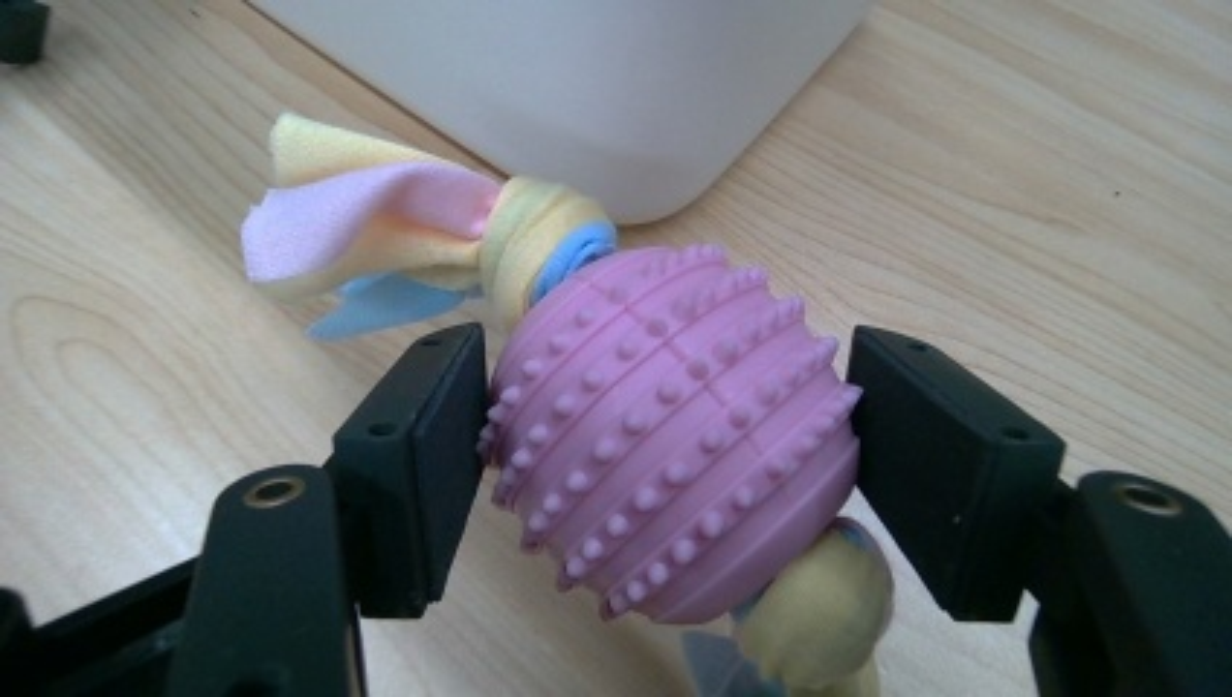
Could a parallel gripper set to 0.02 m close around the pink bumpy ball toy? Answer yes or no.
no
